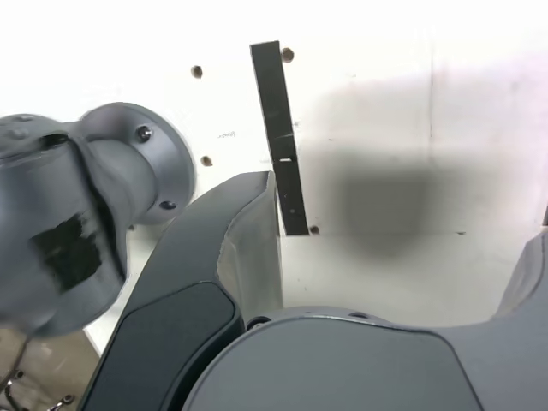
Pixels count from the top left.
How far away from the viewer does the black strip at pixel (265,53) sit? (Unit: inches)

The camera is 8.6 in from the black strip at pixel (265,53).

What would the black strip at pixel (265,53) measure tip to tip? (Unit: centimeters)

About 14.8 cm, I think.

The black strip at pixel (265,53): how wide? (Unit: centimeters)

Looks like 1.8 cm.

